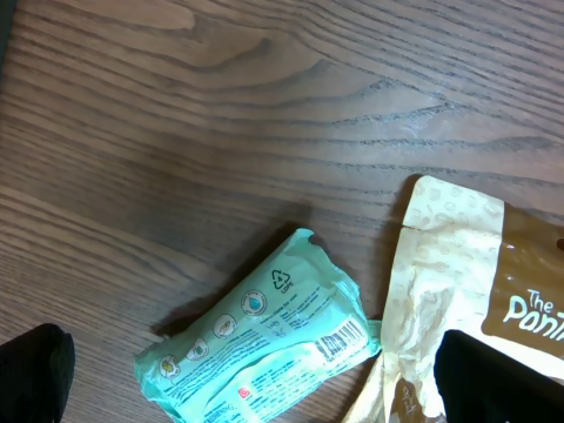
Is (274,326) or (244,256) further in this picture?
(244,256)

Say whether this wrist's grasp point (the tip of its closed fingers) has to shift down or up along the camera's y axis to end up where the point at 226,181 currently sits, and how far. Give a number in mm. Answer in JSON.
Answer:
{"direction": "up", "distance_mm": 50}

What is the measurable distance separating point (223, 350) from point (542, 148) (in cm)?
19.0

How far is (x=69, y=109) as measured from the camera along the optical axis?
0.655ft

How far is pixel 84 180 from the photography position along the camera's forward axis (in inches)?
8.17

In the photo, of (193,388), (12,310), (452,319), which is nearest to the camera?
(452,319)

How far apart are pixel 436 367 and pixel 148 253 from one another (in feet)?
0.539

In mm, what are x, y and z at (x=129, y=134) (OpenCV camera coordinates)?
(-83, -42, 202)

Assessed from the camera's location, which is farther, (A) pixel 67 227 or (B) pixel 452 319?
(A) pixel 67 227

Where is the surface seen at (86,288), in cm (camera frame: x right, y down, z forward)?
(-11.8, 4.6, 22.0)

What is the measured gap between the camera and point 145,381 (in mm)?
200

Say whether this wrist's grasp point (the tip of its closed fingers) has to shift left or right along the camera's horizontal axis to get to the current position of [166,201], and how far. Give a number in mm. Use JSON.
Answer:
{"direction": "left", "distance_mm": 56}

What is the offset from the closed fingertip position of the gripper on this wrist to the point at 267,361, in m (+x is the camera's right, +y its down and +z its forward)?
(0.001, 0.046, 0.107)

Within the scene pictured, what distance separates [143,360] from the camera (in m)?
0.201

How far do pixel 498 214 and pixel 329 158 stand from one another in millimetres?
85

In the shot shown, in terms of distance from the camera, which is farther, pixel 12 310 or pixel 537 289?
pixel 12 310

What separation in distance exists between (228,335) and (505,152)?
0.168m

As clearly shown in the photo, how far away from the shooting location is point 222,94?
0.647 ft

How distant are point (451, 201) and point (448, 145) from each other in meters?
0.030

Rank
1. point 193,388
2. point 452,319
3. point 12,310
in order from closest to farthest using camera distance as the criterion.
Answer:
point 452,319 → point 193,388 → point 12,310

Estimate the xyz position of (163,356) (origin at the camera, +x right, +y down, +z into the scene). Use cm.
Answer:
(-6.2, 7.7, 19.6)

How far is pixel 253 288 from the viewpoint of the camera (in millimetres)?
189

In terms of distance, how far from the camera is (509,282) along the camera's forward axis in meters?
0.182

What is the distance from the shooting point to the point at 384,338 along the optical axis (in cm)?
20.1

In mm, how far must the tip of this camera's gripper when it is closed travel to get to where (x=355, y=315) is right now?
119

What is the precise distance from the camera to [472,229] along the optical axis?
18.8 centimetres

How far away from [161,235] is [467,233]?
15.8 cm
